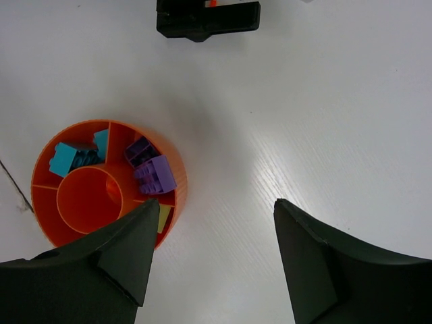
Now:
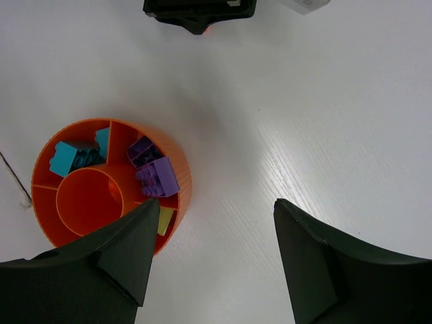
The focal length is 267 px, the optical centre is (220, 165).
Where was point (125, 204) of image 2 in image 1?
[124, 202]
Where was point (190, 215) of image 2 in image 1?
[186, 215]
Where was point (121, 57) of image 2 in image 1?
[118, 62]
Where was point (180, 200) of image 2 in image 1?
[177, 198]
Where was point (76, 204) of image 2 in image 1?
[76, 203]
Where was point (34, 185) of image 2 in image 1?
[34, 186]
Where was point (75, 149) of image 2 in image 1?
[75, 150]
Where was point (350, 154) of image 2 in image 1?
[338, 154]
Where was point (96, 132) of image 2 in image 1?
[95, 134]
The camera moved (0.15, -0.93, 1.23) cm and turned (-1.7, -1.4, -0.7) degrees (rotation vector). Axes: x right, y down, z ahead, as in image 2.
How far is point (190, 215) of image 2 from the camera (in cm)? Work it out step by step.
Match in image 1: (186, 215)
Lens distortion: small
With the camera's turn undone = (186, 215) rotated by (1.7, 1.4, 0.7) degrees = (192, 206)
Shift in y = 206 − 215 = -9 px, too small to triangulate
Depth ≈ 34.2 cm
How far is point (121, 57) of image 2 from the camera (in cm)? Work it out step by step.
Match in image 1: (118, 62)
Lens distortion: small
With the camera's turn undone = (118, 62) rotated by (1.7, 1.4, 0.7) degrees = (126, 53)
Shift in x = 126 − 121 = 5 px, too small to triangulate
Depth ≈ 32.8 cm
